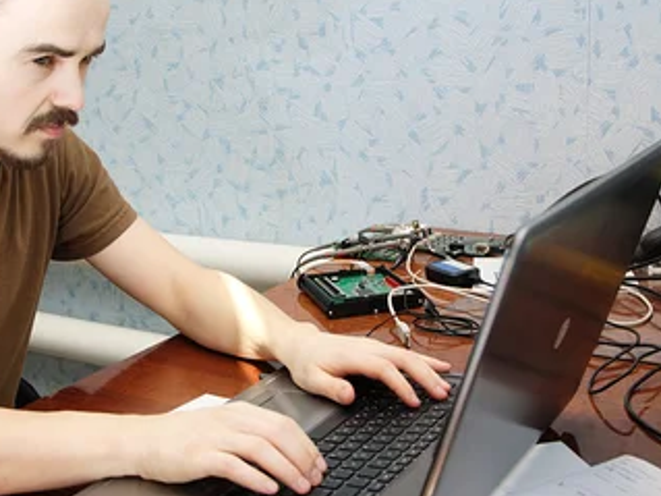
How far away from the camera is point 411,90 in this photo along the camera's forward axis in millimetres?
1773

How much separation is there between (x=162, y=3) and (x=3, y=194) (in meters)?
0.78

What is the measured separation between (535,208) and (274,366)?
681mm

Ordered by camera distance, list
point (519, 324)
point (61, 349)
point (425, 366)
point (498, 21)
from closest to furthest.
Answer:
1. point (519, 324)
2. point (425, 366)
3. point (498, 21)
4. point (61, 349)

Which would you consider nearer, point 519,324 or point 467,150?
point 519,324

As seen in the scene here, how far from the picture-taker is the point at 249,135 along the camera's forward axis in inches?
76.6

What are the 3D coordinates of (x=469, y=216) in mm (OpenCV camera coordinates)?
(224, -51, 1780)

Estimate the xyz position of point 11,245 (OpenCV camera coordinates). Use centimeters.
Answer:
(-38, 0, 131)

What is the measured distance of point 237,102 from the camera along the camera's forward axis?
194 centimetres

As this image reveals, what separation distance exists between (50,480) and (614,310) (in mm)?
747

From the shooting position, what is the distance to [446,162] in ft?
5.82

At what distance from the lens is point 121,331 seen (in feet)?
6.98

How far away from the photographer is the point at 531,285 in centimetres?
68

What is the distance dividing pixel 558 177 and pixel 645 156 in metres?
0.81

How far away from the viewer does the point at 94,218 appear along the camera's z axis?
4.55 feet

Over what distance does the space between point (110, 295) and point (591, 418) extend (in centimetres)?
135

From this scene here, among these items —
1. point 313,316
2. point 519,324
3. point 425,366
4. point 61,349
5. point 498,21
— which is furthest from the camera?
point 61,349

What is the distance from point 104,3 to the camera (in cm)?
119

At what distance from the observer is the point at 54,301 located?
2.27 m

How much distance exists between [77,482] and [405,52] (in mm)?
1068

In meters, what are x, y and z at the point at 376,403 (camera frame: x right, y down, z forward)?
(0.04, 0.15, 1.05)

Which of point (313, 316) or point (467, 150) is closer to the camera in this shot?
point (313, 316)

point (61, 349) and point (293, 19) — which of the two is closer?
point (293, 19)
